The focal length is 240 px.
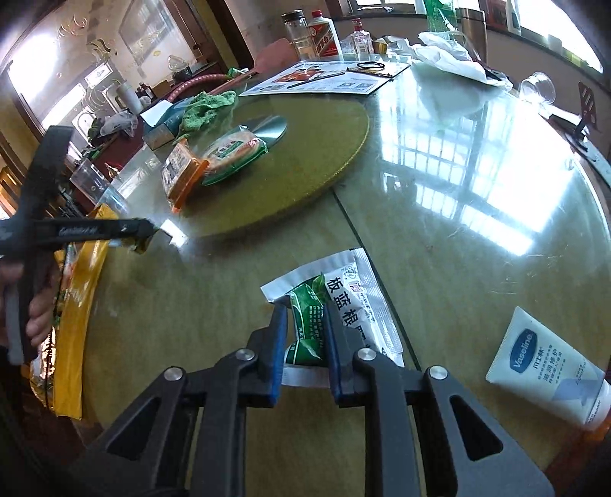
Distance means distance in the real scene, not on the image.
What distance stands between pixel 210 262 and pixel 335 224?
12.7 centimetres

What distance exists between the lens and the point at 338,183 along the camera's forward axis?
222 millimetres

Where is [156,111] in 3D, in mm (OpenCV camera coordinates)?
(-335, -321, 388)

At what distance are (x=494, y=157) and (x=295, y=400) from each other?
0.982ft

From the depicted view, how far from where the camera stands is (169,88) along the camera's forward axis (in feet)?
3.429

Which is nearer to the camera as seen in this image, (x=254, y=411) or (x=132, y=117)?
(x=254, y=411)

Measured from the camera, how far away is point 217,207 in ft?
0.762

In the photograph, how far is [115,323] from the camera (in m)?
0.224

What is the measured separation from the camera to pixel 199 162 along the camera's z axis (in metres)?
0.226

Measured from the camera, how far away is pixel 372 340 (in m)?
0.104

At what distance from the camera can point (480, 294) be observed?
12.9 cm

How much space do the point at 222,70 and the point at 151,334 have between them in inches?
71.03

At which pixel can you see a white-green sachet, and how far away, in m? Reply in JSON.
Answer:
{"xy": [344, 302], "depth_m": 0.119}

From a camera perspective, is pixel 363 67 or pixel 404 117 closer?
pixel 404 117

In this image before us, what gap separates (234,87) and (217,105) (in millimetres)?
217

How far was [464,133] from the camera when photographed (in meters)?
0.204

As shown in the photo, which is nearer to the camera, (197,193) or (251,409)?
(251,409)

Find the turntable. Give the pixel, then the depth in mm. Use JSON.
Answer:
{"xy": [321, 153], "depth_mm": 230}

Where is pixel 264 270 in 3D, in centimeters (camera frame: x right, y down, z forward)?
(-3.2, 1.6, 19.7)
